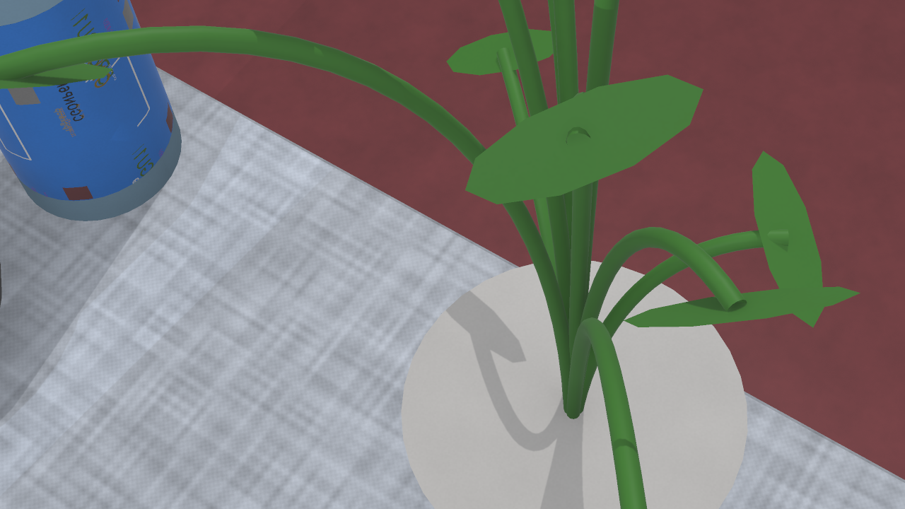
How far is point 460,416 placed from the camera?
385 millimetres

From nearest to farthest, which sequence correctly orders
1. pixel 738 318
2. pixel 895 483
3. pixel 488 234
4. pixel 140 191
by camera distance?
1. pixel 738 318
2. pixel 895 483
3. pixel 140 191
4. pixel 488 234

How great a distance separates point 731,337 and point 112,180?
1.094 m

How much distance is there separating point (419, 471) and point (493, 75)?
1.375 metres

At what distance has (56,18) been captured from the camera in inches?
17.37

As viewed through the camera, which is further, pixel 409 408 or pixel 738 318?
pixel 409 408

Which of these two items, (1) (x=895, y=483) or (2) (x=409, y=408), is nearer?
(2) (x=409, y=408)

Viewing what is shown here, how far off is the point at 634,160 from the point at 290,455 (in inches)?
11.83

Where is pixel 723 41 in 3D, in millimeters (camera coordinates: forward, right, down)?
(1726, 351, -276)

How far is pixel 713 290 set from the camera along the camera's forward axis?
0.232 metres

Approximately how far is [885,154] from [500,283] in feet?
4.349

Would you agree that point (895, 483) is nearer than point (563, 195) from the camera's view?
No

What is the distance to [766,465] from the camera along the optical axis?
466 mm

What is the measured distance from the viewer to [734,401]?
0.382m

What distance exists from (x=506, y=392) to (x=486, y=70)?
9.3 centimetres

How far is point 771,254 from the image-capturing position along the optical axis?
0.973 ft

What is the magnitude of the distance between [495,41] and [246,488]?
0.630 ft

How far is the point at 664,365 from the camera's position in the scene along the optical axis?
389mm

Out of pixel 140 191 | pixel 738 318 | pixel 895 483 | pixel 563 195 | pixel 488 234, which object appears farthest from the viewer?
pixel 488 234

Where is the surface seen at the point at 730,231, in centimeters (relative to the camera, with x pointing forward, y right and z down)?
(157.9, 32.9, -2.7)

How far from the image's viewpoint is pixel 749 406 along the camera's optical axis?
18.80 inches

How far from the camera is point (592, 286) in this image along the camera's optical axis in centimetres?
30.5

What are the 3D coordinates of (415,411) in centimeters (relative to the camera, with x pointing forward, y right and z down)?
(38.6, -1.1, 4.6)
